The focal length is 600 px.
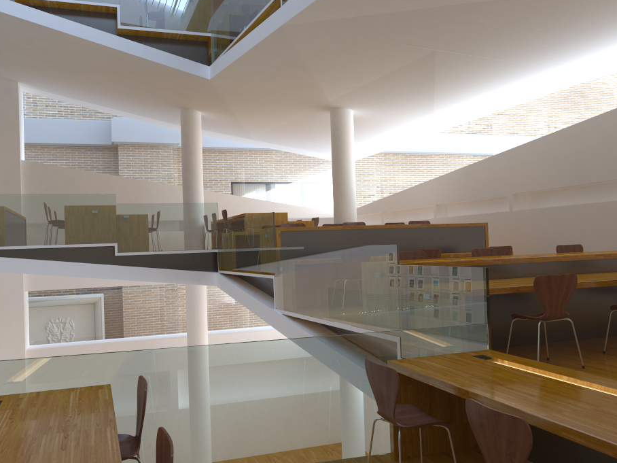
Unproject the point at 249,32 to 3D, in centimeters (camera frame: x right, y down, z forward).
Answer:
(-83, -280, 848)

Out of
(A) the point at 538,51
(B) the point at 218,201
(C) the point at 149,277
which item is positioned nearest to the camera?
(A) the point at 538,51

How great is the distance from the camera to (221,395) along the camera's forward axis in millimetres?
3529

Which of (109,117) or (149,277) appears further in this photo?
(109,117)

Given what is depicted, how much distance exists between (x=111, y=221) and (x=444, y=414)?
6944mm

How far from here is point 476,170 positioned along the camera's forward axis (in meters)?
10.2

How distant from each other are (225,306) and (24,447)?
41.0 ft

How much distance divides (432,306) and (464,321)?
1.25 ft

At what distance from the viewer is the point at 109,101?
43.4ft

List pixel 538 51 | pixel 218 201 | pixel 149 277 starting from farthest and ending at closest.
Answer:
pixel 218 201
pixel 149 277
pixel 538 51

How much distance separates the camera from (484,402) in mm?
2811

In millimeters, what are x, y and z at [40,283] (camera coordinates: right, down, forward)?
(-5827, 1137, 13092)

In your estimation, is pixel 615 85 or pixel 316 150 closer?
pixel 615 85

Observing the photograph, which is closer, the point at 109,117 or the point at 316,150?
the point at 109,117

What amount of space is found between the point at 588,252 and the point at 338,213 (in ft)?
17.3

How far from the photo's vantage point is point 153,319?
1411 centimetres

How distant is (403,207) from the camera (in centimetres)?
1258

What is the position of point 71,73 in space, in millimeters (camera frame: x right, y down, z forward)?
(-4465, -2972, 11377)

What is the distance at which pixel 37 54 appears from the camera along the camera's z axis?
1062cm

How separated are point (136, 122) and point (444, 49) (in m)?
8.66

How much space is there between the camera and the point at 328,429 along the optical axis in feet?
12.1

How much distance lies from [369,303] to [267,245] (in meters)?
2.64

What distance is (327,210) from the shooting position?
1569 cm
